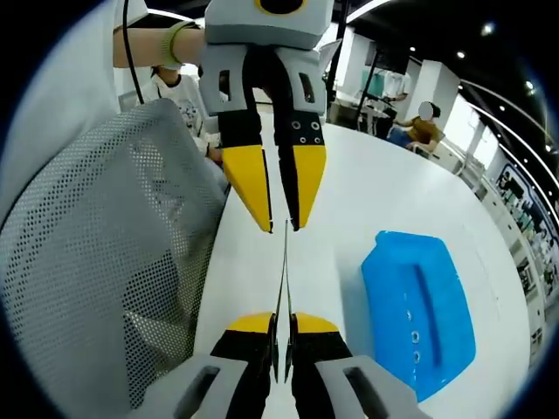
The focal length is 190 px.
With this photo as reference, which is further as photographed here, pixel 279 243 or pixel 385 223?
pixel 385 223

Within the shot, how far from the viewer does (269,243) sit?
203mm

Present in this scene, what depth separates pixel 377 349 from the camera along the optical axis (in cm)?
12.8

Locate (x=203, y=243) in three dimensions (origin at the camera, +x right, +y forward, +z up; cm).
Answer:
(-9.0, 19.8, -2.3)

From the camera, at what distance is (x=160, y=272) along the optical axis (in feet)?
0.452

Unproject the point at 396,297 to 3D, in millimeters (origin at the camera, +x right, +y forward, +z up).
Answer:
(96, 125, -62)

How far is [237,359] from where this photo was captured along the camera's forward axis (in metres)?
0.053

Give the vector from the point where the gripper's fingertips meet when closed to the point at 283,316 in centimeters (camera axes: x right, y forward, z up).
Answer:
(-0.3, 2.5, -2.1)

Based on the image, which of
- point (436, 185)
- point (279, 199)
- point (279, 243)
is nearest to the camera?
point (279, 243)

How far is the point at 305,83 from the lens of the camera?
0.089 meters

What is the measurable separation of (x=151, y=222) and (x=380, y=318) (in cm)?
23.1

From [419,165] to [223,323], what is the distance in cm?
75.7

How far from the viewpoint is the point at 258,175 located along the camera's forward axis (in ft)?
0.290

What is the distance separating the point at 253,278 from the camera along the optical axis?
6.77 inches

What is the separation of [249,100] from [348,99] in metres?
2.419

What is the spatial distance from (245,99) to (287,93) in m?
0.025

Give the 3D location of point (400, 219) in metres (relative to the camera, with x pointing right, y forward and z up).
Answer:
(0.206, 0.274, 0.007)

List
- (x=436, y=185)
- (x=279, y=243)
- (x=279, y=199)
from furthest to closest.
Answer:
(x=436, y=185) → (x=279, y=199) → (x=279, y=243)

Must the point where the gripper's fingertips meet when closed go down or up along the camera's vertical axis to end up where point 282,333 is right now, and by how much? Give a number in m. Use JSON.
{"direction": "down", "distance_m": 0.033}

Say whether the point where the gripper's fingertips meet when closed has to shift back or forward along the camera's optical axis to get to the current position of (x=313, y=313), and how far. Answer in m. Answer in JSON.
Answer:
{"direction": "forward", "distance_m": 0.031}

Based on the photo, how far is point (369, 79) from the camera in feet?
3.963

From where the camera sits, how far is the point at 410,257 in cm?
19.6

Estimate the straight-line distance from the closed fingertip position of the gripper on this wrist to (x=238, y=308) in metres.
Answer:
0.051

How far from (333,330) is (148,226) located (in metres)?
0.163

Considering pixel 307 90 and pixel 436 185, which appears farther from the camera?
pixel 436 185

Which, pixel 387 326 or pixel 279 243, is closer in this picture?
pixel 387 326

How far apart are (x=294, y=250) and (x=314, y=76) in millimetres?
168
